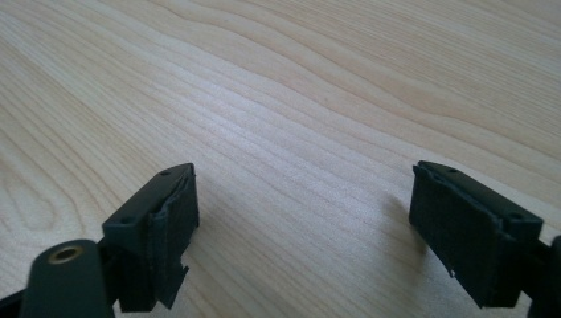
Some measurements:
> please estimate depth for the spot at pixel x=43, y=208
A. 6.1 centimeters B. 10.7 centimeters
B.
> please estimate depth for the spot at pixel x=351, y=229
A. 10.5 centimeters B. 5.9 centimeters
A.
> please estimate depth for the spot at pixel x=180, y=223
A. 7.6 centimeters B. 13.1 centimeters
A.
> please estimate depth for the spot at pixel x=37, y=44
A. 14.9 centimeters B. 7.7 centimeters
A.
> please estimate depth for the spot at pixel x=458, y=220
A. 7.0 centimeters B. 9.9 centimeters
A.
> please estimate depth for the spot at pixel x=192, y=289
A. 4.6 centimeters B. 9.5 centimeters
B.
